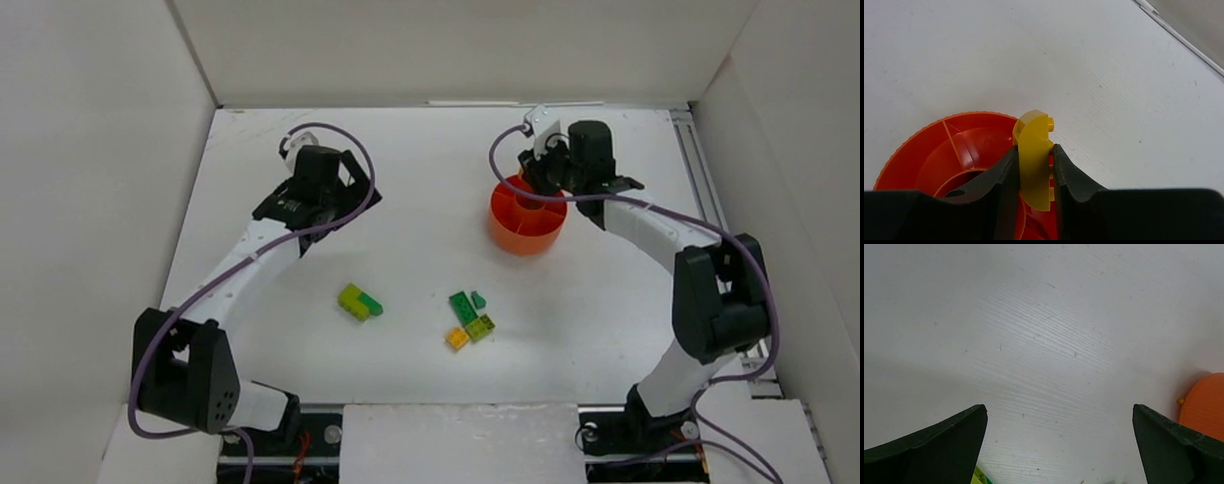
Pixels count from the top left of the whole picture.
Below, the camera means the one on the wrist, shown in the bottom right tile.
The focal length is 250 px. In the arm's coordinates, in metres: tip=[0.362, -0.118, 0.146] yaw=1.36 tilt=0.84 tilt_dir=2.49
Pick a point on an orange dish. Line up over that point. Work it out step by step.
Orange dish: pixel (1220, 408)
Where the gripper would land: (1010, 382)
Offset right in the picture ≈ 0.257 m
Offset up in the picture ≈ -0.044 m
Picture right, in the arm's axes = (cos(yaw), sin(yaw)) = (cos(1.36), sin(1.36)) = (0.209, 0.978)
Picture up, in the arm's axes = (-sin(yaw), cos(yaw)) = (-0.978, 0.209)
Move = offset right · picture right + offset up · picture up = 0.257 · (0.209, 0.978) + (-0.044) · (-0.978, 0.209) = (0.097, 0.242) m
Goal = tip + move = (0.362, -0.118) + (0.097, 0.242) = (0.459, 0.124) m
Distance to move = √(0.097² + 0.242²) = 0.261 m
Lined up already (within 0.02 m)? 0.261 ≥ 0.02, so no
